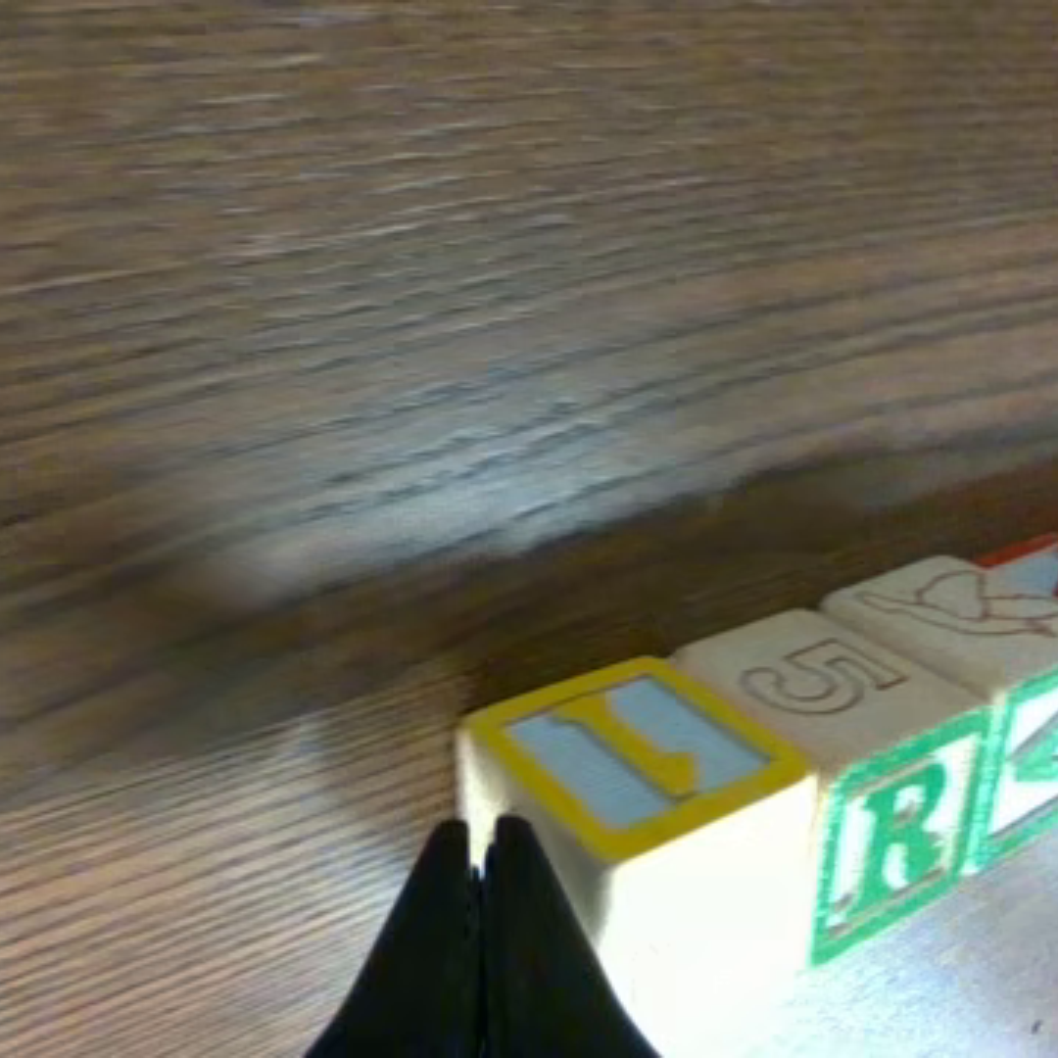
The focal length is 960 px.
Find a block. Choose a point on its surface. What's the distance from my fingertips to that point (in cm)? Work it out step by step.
Where the fingertips would meet: at (479, 869), depth ≈ 9.5 cm
Block: at (889, 730), depth ≈ 11.2 cm
Forward = object depth - fingertip depth = 11.2 - 9.5 = 1.7 cm
Right of the fingertips ≈ 4.8 cm
Down from the fingertips ≈ -1.0 cm
Straight-line distance = √(forward² + right² + down²) = √(1.7² + 4.8² + (-1.0)²) = 5.2 cm
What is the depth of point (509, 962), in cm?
6.8
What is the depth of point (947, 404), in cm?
14.3
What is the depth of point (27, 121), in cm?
7.4
